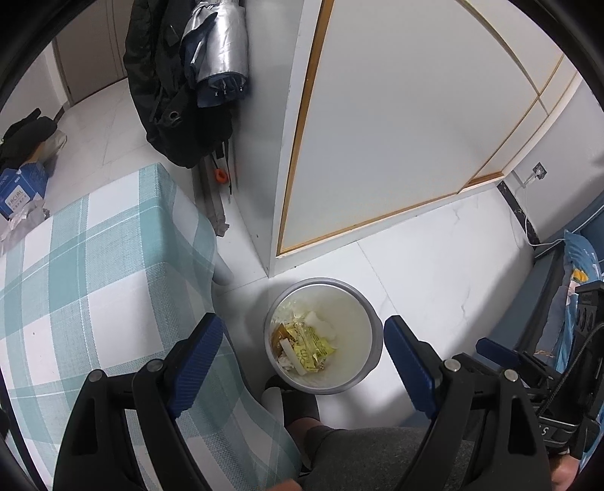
Which is farther out, the point at (291,306) or the trash bin at (372,332)? Format: JSON
Answer:
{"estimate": "point at (291,306)"}
Which is farther out, the point at (347,354) or the point at (358,272)? Format: JSON
Answer:
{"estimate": "point at (358,272)"}
Which is farther out, the point at (404,237) or the point at (105,264)? Format: JSON
Answer:
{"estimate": "point at (404,237)"}
Which is farther out, the point at (160,392) or the floor at (453,272)? Format: JSON
Answer:
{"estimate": "floor at (453,272)"}
